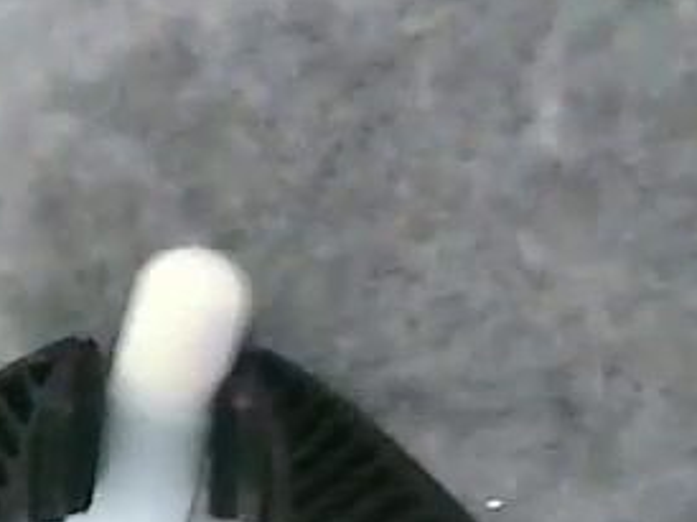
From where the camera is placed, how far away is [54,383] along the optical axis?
0.11 m

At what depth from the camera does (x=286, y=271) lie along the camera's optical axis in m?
0.12

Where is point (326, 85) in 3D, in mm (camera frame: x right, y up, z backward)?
(-2, 17, -114)

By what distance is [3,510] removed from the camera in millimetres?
96

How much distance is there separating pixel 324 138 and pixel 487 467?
3.7 cm

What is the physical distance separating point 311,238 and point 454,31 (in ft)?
0.08

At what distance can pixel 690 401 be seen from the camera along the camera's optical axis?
11.9cm

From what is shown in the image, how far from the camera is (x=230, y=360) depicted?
0.367ft

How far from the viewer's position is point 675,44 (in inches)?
4.42

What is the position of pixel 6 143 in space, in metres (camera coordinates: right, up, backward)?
(-0.036, 0.012, -0.116)

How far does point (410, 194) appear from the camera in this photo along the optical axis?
116 millimetres

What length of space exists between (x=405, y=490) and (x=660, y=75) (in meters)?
0.05

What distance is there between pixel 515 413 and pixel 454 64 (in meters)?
0.04

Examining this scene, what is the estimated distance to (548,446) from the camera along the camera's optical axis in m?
0.12

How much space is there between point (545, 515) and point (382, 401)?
0.79 inches

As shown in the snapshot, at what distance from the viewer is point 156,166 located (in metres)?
0.12

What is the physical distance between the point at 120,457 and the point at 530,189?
48 millimetres

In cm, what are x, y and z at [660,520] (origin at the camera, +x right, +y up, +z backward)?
(3.1, -2.6, -12.1)
